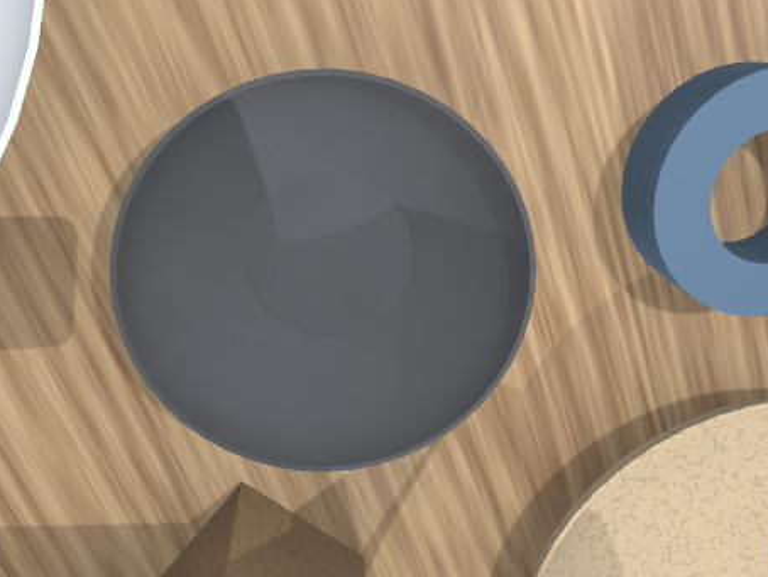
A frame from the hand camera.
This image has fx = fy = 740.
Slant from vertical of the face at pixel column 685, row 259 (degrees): 90
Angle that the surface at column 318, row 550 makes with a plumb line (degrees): 0
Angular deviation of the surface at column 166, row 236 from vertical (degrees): 48
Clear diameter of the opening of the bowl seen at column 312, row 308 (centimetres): 9
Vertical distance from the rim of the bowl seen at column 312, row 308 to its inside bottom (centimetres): 2
